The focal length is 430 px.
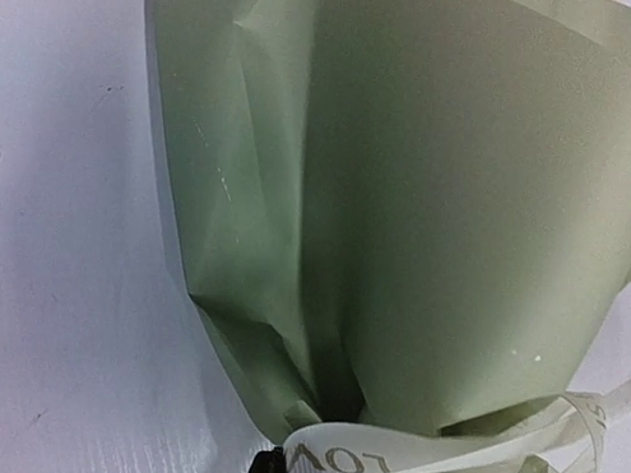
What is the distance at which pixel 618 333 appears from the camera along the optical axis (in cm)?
26.2

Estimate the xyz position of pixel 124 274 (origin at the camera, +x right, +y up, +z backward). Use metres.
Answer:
(-0.081, -0.016, -0.171)

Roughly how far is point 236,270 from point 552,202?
10.3cm

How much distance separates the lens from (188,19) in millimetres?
143

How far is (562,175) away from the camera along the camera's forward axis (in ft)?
0.26

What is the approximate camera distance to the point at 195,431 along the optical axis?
17.1 centimetres

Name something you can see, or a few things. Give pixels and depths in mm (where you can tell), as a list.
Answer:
- olive-green paper (428, 202): 100 mm
- ribbon (428, 463)

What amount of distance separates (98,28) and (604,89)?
0.21m

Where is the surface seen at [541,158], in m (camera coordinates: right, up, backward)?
(0.046, 0.016, -0.080)

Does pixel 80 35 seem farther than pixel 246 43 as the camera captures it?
Yes

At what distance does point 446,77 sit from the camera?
92mm

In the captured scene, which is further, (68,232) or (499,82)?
(68,232)

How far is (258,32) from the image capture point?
5.33 inches

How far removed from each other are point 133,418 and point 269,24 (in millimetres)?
165

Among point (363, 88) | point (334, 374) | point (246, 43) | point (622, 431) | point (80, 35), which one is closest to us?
point (363, 88)

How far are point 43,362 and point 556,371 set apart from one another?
0.19 metres

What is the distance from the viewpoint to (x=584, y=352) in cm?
9.1

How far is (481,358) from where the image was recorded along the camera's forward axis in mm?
92
